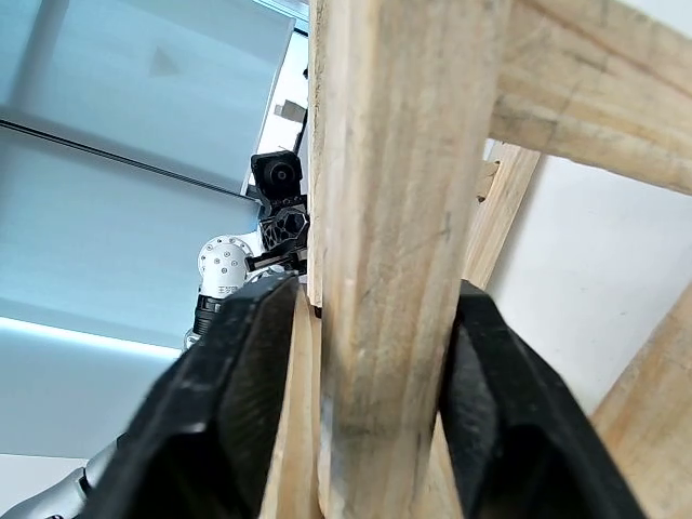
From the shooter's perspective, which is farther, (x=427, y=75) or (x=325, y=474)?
(x=325, y=474)

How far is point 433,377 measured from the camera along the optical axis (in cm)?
6.9

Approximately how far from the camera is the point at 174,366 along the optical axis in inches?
2.38

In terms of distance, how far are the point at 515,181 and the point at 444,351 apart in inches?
7.62

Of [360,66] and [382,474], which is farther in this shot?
[382,474]

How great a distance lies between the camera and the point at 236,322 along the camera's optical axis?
0.07 meters

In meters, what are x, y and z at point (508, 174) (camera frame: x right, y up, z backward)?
(0.107, 0.066, -0.225)

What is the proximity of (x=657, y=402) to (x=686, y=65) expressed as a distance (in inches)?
4.78

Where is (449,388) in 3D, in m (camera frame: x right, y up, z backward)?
(0.021, -0.025, -0.069)

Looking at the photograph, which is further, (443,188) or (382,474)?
(382,474)

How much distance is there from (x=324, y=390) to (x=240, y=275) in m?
0.30

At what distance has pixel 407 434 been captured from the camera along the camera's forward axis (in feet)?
0.25

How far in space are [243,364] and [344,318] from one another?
0.80 inches

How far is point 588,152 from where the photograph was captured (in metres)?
0.07

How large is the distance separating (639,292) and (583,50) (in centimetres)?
13.8

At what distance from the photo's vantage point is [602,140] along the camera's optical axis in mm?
68

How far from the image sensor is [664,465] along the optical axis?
11.6 cm

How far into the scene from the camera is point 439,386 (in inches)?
2.77

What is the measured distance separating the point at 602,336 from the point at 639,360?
2.5cm

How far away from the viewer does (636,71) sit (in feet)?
0.21

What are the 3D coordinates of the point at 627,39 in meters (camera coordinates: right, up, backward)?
(0.053, 0.044, -0.061)
